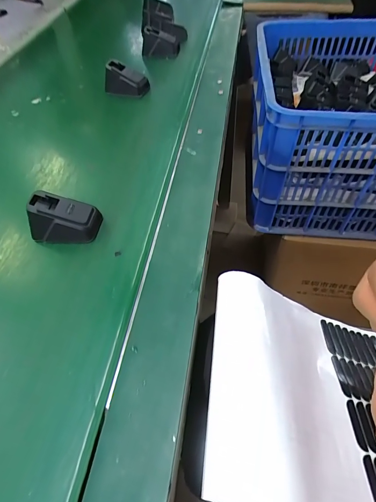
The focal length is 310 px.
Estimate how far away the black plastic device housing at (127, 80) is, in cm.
50.0
